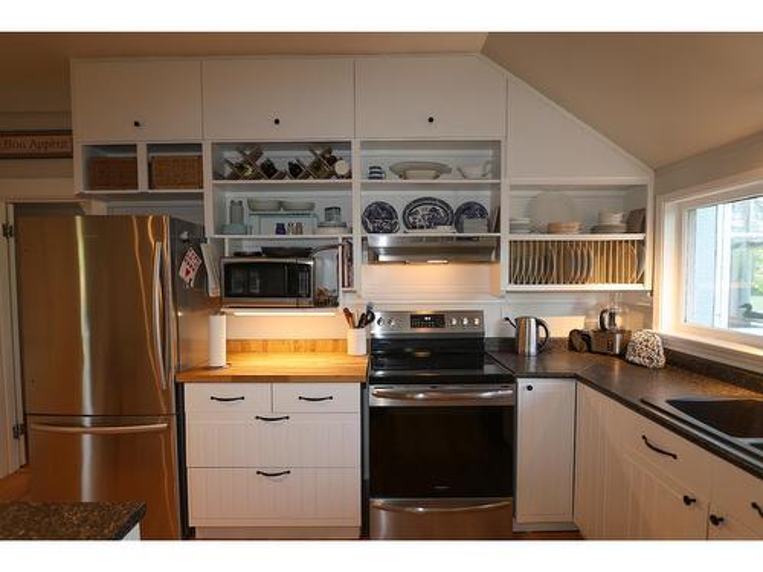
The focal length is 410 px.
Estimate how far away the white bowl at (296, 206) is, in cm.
254.7
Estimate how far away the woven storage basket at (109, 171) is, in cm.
235.2
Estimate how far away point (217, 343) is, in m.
2.18
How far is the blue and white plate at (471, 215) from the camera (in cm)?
257.4
